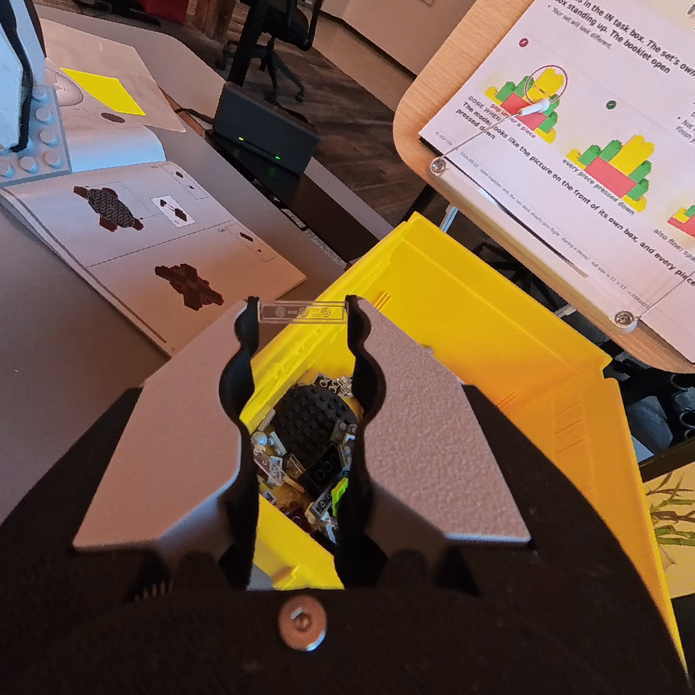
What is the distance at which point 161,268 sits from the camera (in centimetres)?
30.7

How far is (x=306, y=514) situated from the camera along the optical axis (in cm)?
23.2

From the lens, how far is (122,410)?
0.274 ft

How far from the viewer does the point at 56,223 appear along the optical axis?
278 millimetres

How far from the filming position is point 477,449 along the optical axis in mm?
81

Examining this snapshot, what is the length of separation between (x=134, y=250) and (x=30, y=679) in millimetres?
314

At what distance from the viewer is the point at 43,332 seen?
22.7cm

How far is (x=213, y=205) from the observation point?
396mm

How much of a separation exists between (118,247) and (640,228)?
40.2 centimetres

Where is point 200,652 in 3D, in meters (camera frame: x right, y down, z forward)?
(-0.017, 0.035, 0.047)

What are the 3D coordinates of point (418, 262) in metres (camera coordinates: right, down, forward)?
(0.063, -0.079, 0.390)

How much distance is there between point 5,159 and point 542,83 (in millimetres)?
382

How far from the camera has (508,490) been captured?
74mm

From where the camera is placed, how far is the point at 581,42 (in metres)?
0.335

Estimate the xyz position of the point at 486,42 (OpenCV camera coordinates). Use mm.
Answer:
(115, -260, 356)
